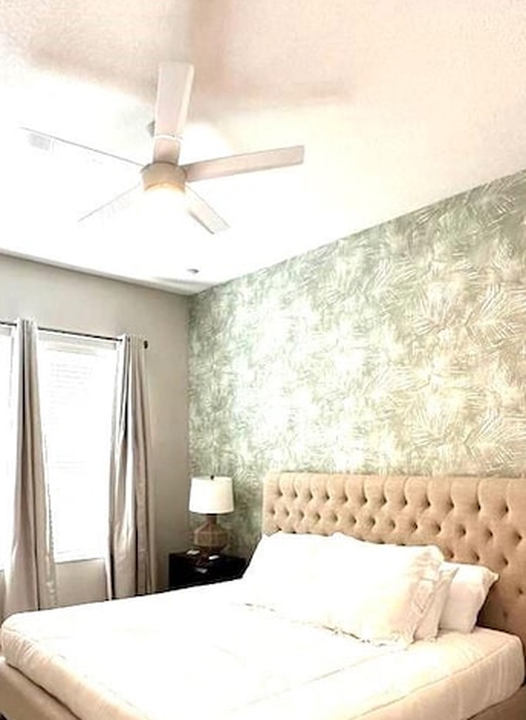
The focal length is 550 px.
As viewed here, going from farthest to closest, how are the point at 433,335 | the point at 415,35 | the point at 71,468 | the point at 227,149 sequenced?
1. the point at 71,468
2. the point at 433,335
3. the point at 227,149
4. the point at 415,35

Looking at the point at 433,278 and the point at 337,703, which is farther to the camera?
the point at 433,278

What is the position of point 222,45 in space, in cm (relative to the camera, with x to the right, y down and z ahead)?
(-16, -106, 218)

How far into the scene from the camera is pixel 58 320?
424 cm

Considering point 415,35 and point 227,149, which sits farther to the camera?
point 227,149

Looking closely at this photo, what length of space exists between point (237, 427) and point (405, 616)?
2.39 m

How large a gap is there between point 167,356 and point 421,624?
3.22 m

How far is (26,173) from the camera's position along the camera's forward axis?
117 inches

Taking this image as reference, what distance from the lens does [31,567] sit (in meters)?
3.60

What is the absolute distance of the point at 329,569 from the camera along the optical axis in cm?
275

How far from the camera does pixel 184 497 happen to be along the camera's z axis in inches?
190

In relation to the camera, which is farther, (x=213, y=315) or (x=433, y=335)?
(x=213, y=315)

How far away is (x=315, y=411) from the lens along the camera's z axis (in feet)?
12.9

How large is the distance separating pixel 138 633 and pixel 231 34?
2.43 metres

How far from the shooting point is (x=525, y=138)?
9.52 ft

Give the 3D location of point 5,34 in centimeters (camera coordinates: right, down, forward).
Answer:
(-90, -108, 207)

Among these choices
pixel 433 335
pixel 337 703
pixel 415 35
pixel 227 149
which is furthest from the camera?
pixel 433 335

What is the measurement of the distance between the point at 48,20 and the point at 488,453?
9.00 feet

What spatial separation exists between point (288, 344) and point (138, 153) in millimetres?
1812

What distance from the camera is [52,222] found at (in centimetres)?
355

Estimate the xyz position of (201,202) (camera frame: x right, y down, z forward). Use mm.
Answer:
(-280, -632, 2500)

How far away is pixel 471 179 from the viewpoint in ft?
10.8

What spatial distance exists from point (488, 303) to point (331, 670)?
212 cm
